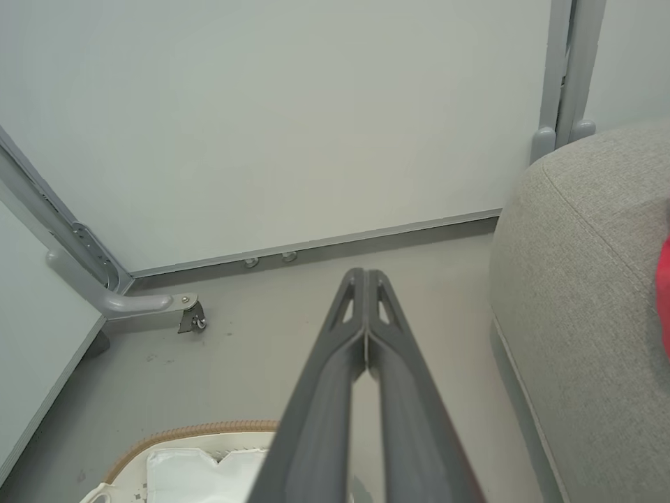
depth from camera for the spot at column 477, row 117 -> The camera sees the spot at column 477, row 117 at a depth of 57.6cm.
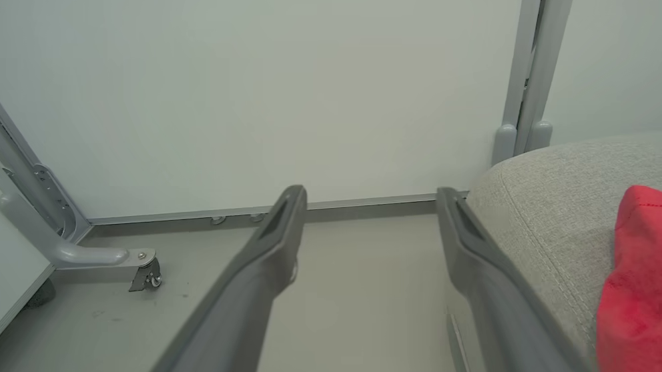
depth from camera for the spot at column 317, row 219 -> The camera sees the spot at column 317, row 219 at a depth of 81.4cm.
